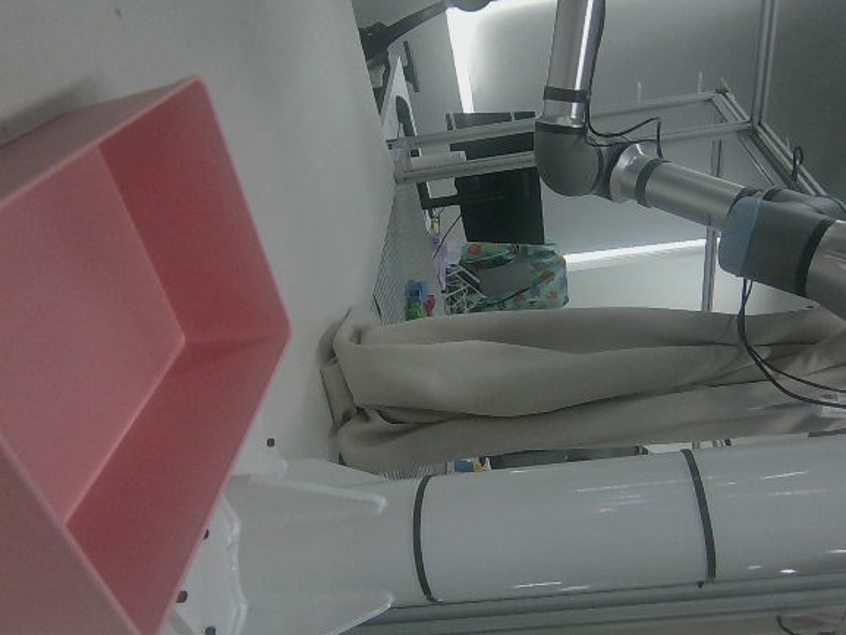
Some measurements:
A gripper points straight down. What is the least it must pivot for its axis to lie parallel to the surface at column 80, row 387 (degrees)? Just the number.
89
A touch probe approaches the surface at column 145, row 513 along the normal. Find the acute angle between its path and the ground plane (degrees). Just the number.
1
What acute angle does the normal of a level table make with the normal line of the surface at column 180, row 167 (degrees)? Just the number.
89
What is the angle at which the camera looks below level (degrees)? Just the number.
10
